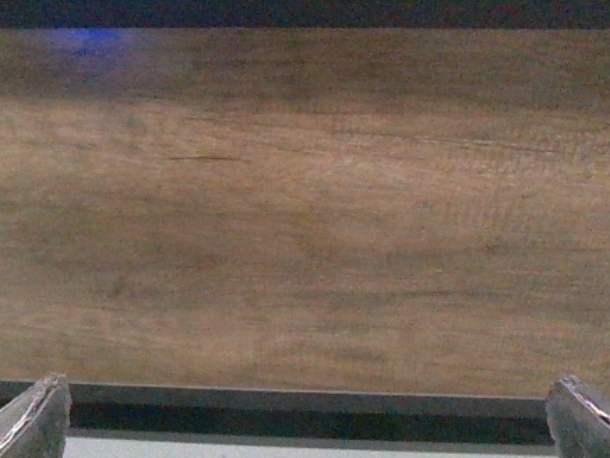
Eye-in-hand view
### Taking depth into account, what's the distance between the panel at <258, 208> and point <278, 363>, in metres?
0.20 m.

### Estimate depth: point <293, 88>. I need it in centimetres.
50 cm.

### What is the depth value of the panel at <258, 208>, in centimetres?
55 cm.

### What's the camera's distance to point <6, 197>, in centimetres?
54 cm.

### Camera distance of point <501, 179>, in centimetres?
54 cm.

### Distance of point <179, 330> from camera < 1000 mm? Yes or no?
Yes.

